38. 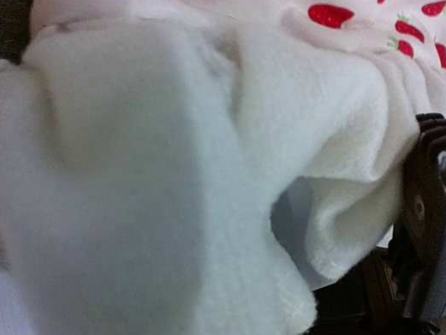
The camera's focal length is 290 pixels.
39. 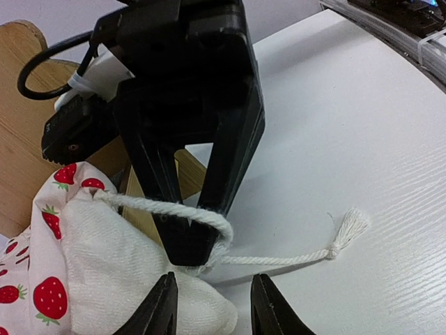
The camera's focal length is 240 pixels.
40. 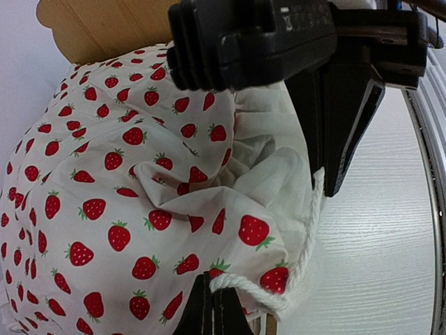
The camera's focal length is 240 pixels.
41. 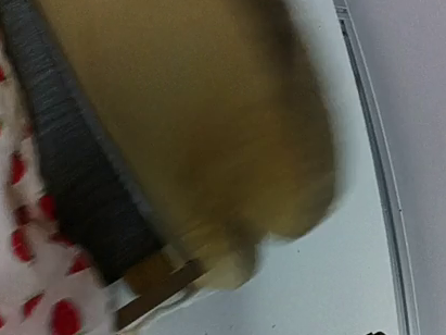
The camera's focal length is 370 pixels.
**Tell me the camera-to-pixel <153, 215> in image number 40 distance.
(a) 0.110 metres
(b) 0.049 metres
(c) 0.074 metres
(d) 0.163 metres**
d

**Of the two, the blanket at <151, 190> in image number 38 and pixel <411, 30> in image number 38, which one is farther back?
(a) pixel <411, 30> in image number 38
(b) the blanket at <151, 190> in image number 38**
a

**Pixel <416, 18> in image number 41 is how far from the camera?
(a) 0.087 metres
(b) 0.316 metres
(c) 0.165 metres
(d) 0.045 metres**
b

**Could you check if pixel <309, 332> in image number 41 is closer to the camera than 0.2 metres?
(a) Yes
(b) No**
b

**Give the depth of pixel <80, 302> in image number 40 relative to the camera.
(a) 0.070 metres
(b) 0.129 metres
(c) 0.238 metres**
b

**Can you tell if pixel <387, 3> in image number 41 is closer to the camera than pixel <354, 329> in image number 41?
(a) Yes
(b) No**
b

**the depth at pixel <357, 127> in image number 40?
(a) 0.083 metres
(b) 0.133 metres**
b

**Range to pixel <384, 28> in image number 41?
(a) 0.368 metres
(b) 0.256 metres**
a

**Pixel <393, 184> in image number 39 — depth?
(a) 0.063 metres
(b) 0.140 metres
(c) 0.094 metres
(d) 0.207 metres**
b

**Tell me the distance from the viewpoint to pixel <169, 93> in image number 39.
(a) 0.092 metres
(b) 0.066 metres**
a

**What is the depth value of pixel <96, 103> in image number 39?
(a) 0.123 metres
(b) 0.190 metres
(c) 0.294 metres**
a

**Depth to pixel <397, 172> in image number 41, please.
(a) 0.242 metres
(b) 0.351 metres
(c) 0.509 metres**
b

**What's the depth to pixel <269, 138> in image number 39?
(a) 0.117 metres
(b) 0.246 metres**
b

